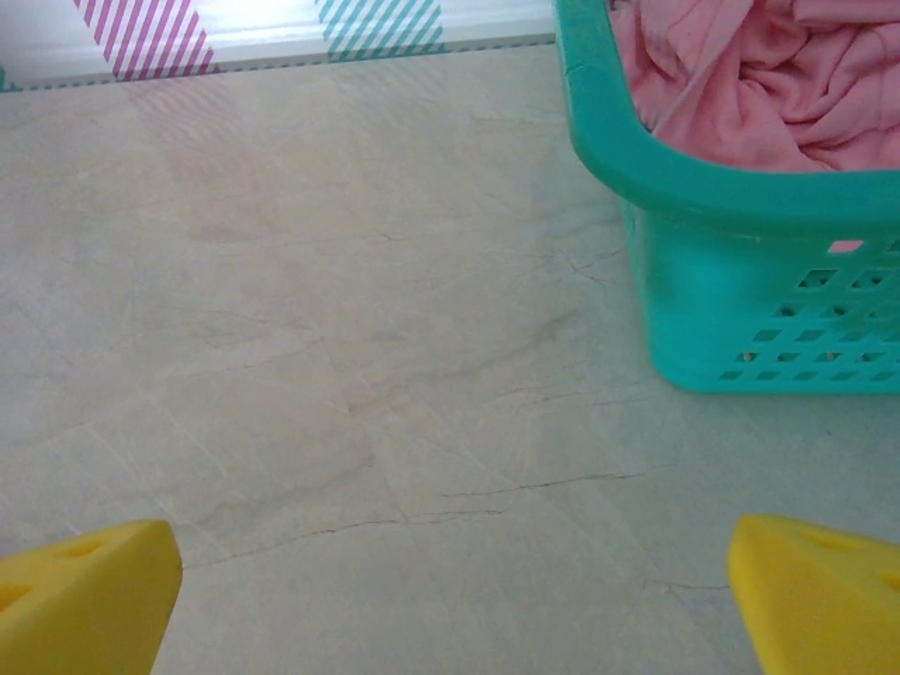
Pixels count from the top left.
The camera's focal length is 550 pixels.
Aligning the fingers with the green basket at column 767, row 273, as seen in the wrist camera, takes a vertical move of 3.0 cm up.
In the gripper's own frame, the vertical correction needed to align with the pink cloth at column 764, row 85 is 6.6 cm up.
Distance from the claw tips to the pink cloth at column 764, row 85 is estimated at 27.4 cm.
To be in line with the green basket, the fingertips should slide 7.3 cm right.
